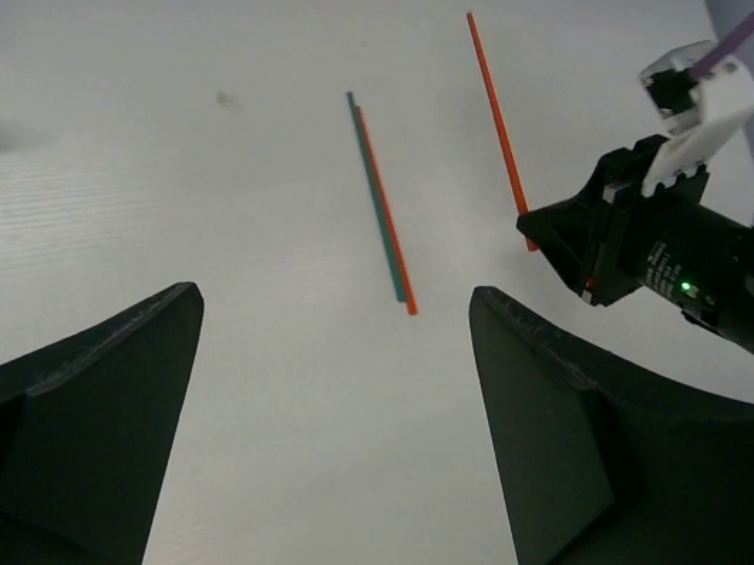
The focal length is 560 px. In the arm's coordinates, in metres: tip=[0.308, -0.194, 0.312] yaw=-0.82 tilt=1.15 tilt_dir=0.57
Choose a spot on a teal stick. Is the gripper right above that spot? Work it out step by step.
Teal stick: pixel (350, 96)
Where the gripper would land: (197, 337)
Offset right in the picture ≈ 0.114 m
Offset up in the picture ≈ 0.212 m
Picture right, in the arm's axes = (cos(yaw), sin(yaw)) = (cos(-0.82), sin(-0.82)) = (0.682, -0.731)
Picture up, in the arm's axes = (-sin(yaw), cos(yaw)) = (0.731, 0.682)
Move = offset right * picture right + offset up * picture up = 0.114 * (0.682, -0.731) + 0.212 * (0.731, 0.682) = (0.233, 0.061) m
New position = tip + move = (0.308, -0.194) + (0.233, 0.061) = (0.541, -0.133) m
Distance to move = sqrt(0.233^2 + 0.061^2) = 0.241 m
Lined up (within 0.02 m)? 0.241 >= 0.02, so no
